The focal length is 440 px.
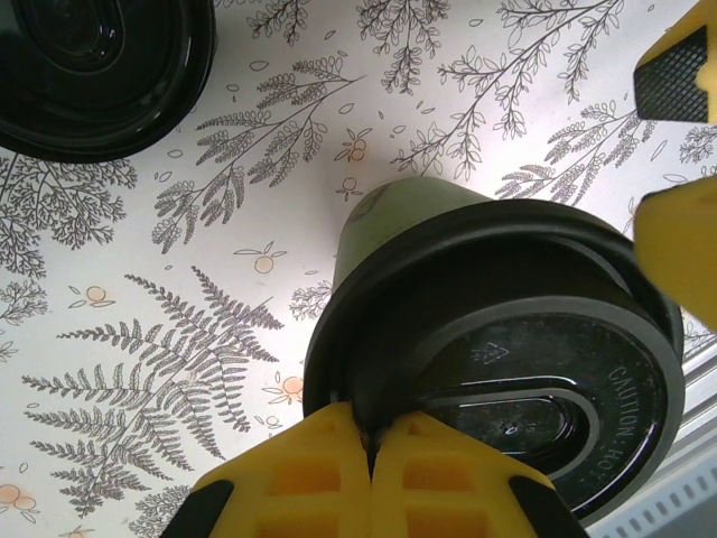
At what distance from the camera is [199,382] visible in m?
0.213

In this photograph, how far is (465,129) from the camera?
187mm

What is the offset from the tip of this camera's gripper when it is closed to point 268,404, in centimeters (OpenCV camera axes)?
(-5.0, 3.5, 13.0)

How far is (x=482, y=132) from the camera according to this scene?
189 mm

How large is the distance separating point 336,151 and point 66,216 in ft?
0.371

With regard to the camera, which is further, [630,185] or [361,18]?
[630,185]

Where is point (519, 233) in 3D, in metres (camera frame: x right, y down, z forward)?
(0.029, -0.007, 0.082)

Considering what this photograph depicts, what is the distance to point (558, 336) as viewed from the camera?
0.083 m

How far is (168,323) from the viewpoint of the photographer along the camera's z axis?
19.9 cm

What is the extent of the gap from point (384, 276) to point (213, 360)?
155 millimetres

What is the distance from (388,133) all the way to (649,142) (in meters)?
0.125

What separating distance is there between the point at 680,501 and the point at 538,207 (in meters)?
0.346

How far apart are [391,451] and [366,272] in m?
0.032

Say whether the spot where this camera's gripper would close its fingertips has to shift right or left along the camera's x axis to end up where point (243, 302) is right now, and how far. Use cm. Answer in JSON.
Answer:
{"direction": "left", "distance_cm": 5.6}

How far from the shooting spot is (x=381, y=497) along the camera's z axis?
0.195ft

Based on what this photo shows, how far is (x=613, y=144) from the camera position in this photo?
0.656 feet

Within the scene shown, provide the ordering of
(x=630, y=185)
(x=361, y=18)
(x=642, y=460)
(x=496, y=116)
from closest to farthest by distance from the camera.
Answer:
(x=642, y=460), (x=361, y=18), (x=496, y=116), (x=630, y=185)

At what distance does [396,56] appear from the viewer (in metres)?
0.172

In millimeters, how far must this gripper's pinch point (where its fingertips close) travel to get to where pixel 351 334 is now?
22

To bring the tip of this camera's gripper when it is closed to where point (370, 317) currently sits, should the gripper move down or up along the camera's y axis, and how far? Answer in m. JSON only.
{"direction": "up", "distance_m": 0.025}

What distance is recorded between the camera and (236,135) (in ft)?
0.571

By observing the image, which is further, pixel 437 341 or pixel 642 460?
pixel 642 460

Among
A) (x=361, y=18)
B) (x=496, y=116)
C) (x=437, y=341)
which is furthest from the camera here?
(x=496, y=116)

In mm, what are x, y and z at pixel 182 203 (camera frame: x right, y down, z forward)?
(-75, -28, 181)

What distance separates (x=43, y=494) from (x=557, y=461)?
0.254 meters

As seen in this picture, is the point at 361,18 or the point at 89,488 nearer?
the point at 361,18

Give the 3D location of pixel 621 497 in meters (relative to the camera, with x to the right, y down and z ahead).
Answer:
(0.062, 0.055, 0.104)
